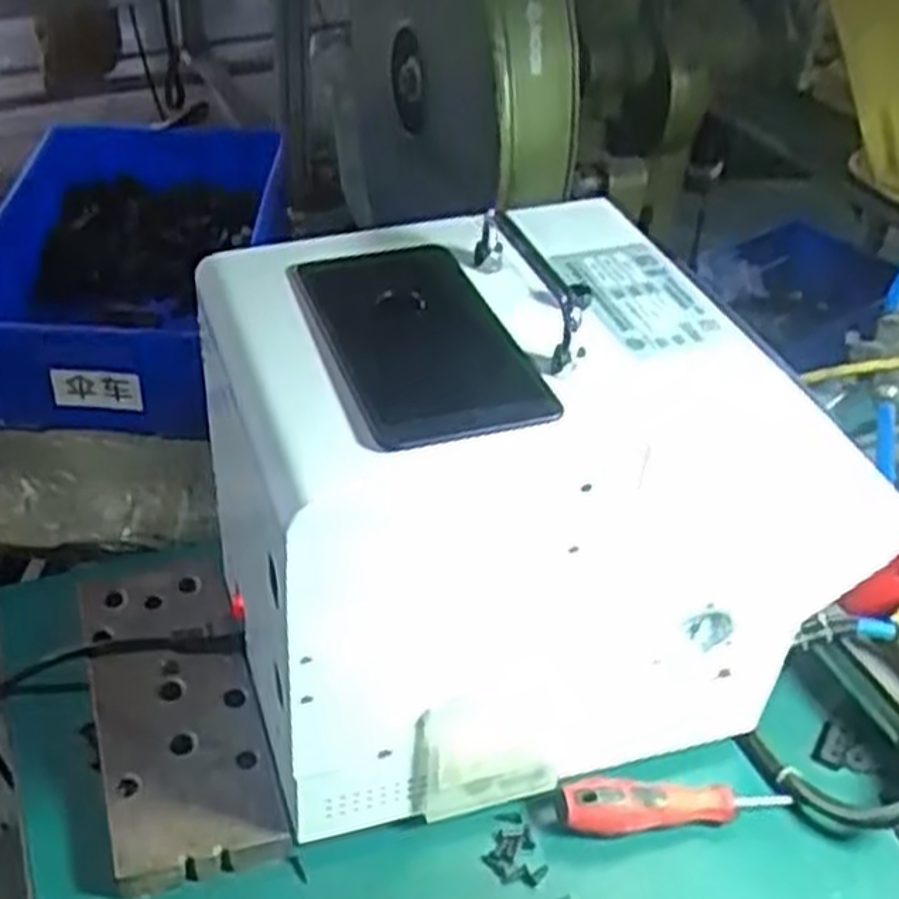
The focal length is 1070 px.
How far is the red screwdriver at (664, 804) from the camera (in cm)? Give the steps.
Edge pixels: (531, 805), (793, 805)
Physical span parallel to the image plane ≈ 15.6 cm
Span in the image = 793 - 531 = 262 px
Depth = focal length * physical span / span in the image = 1070 * 15.6 / 262 = 63.7 cm
